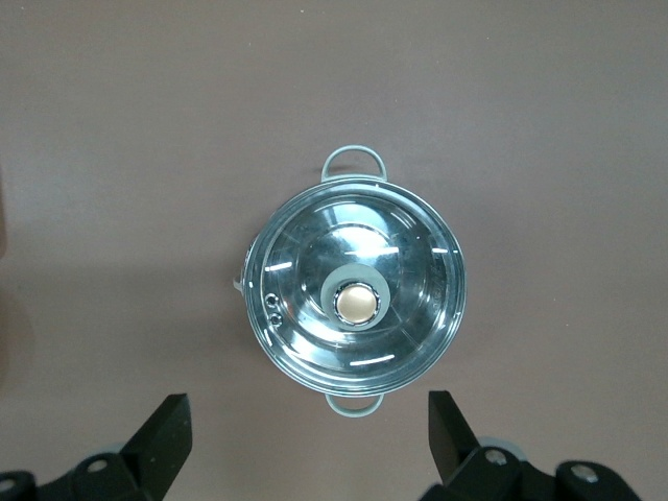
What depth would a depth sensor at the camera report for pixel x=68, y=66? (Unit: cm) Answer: 53.5 cm
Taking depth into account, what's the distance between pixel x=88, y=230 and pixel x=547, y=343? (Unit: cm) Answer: 67.6 cm
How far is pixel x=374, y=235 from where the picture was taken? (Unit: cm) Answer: 53.7 cm
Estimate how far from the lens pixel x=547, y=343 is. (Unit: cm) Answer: 58.3 cm
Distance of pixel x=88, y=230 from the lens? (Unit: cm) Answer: 56.4 cm
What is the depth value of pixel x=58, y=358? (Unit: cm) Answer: 58.7 cm
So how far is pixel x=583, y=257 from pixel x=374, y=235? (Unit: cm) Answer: 30.3 cm
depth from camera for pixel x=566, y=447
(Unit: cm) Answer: 60.3 cm
